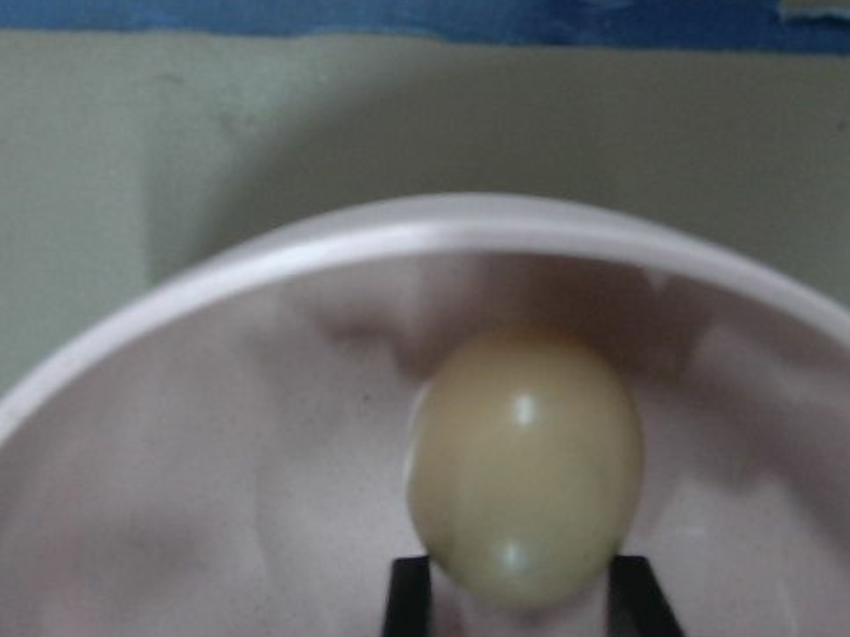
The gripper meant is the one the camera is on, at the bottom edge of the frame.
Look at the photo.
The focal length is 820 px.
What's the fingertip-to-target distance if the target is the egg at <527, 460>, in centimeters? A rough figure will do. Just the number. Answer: 4
